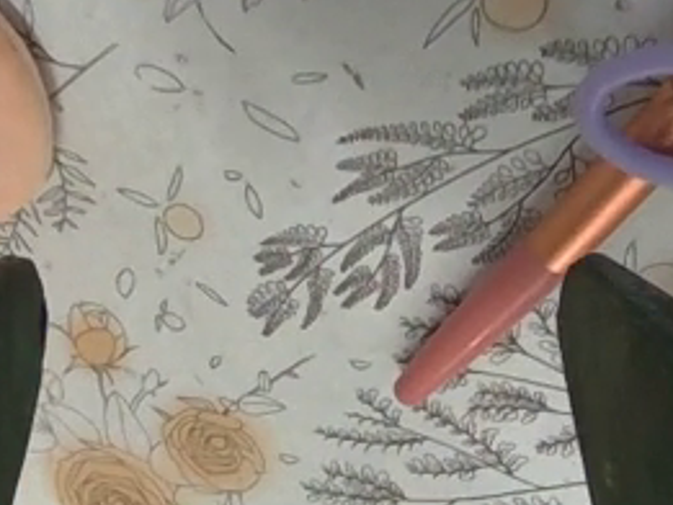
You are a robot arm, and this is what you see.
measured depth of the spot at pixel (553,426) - 236 mm.
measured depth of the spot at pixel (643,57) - 173 mm.
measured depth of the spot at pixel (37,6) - 223 mm.
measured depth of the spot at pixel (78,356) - 275 mm.
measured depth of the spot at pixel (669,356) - 107 mm.
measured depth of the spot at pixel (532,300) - 211 mm.
